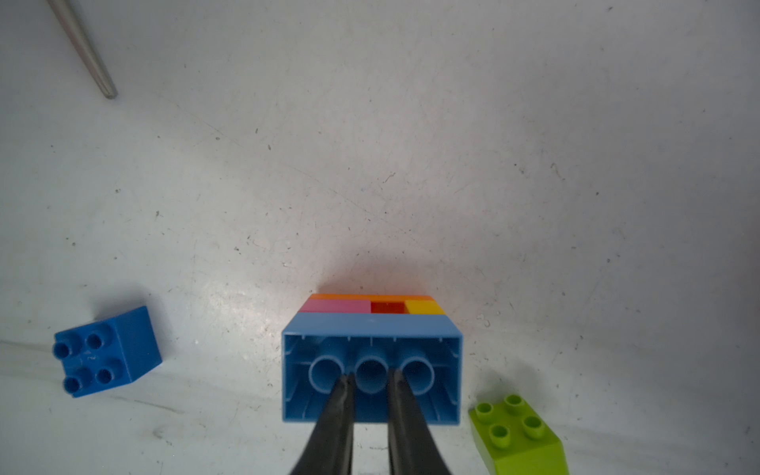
Prompt: how far is the hand from the pink brick seen at [335, 306] at the finger tips
Tell me briefly.
Response: My estimate: 1.5 in.

Prompt: Compute the x-y correction (gripper frame, no approach) needed to point the gripper at the yellow brick seen at [424, 307]. Answer in a sentence.
Response: Jog 1.0 in to the right and 0.2 in up.

Prompt: How much should the claw move across and up or down to aim at the lime brick seen at [517, 436]? Answer in a sentence.
Response: That's 2.7 in to the right and 1.8 in down.

Prompt: What distance separates the orange brick seen at [370, 297] from the camera? Tell me briefly.
Response: Looks like 5.4 in.

Prompt: in gripper frame, up/down to the light blue brick seen at [372, 325]? Answer in a sentence.
Response: Nudge it 0.5 in up.

Prompt: The loose blue brick seen at [107, 351] sideways from the fingers: how far? Tell me briefly.
Response: 5.0 in to the left, approximately.

Prompt: The yellow brick seen at [424, 307]: how far in front of the fingers, along the direction the hand points? Answer in a sentence.
Response: I'd say 1.4 in.

